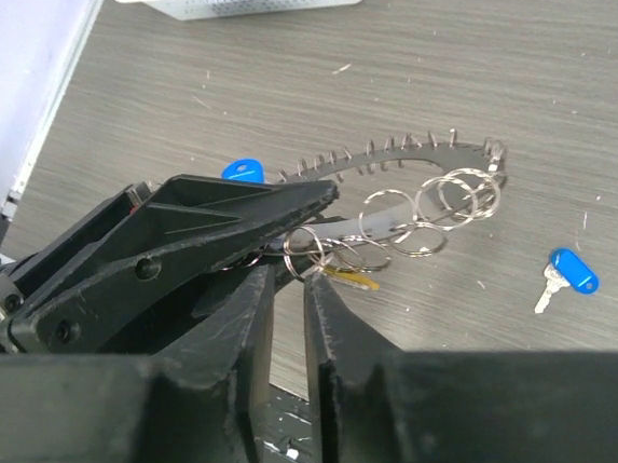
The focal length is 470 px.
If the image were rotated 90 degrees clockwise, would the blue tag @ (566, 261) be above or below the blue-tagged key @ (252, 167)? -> Below
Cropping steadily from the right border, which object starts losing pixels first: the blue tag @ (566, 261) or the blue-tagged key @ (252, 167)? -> The blue tag
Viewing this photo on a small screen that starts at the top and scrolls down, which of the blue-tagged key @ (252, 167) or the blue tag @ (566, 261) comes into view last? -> The blue tag
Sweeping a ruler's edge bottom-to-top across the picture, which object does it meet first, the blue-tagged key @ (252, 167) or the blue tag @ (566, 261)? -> The blue tag
